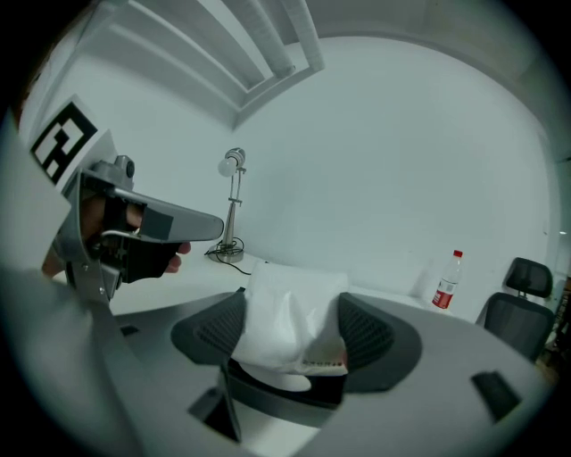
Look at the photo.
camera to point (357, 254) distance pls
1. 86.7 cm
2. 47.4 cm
2.
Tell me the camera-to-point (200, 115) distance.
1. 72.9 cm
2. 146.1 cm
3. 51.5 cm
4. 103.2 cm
3.
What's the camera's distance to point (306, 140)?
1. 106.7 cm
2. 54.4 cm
2.
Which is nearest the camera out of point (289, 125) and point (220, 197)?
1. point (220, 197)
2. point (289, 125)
2.
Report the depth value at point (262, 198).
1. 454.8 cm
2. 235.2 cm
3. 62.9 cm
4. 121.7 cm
3.
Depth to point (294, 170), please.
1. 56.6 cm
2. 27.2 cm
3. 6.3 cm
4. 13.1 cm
1.
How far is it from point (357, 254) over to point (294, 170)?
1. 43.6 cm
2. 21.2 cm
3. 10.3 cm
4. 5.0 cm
1.
